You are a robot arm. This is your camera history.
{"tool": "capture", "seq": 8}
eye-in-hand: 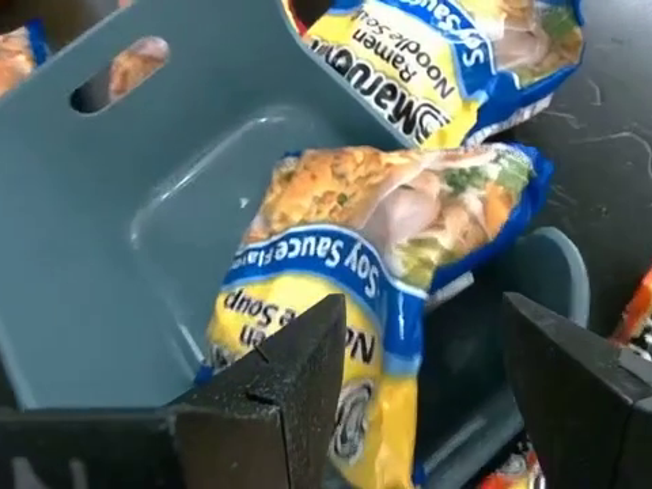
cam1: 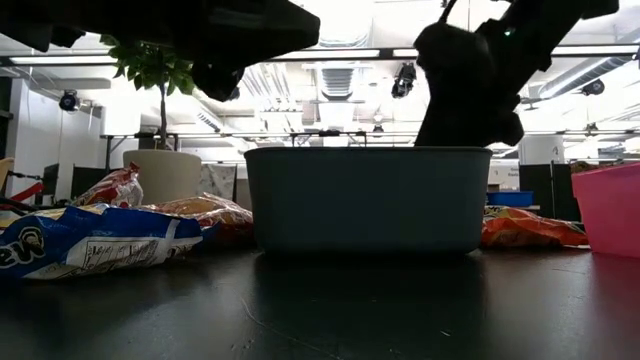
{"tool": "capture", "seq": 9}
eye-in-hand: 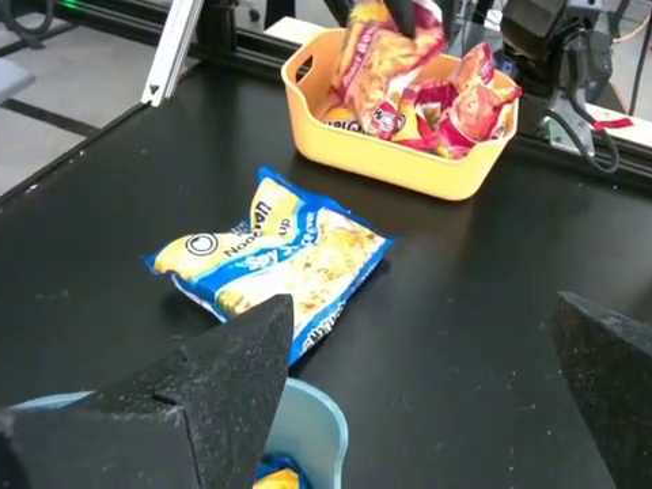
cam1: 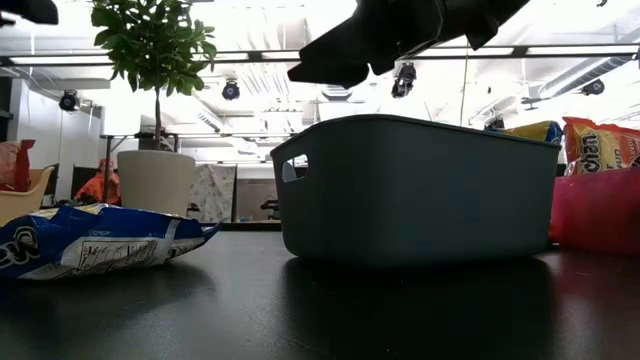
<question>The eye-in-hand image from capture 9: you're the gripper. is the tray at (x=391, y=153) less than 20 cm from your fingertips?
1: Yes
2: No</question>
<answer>2</answer>
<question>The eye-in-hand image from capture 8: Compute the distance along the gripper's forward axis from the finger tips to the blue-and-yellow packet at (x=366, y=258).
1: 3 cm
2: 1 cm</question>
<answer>1</answer>
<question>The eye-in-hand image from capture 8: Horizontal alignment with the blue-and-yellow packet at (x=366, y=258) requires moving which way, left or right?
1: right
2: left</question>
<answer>2</answer>
